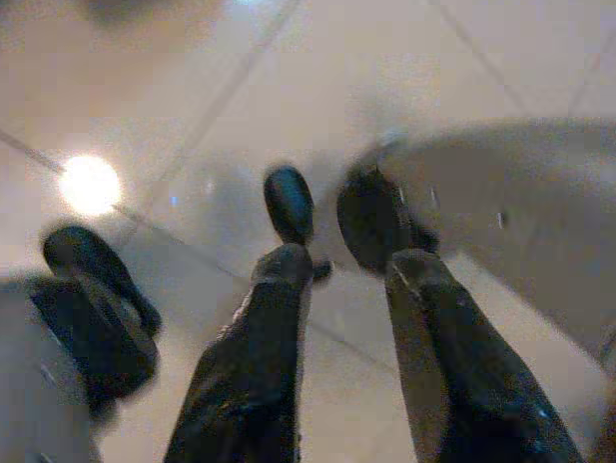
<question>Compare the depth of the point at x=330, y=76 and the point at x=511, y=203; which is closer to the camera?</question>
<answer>point at x=511, y=203</answer>
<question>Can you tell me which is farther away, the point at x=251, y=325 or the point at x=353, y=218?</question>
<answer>point at x=353, y=218</answer>
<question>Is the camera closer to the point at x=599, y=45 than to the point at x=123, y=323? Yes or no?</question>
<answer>No</answer>
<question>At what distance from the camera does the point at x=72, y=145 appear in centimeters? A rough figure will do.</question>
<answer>53</answer>
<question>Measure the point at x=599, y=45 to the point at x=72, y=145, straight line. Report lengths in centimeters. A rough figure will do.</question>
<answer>102</answer>
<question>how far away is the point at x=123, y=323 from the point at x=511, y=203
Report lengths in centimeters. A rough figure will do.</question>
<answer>23</answer>
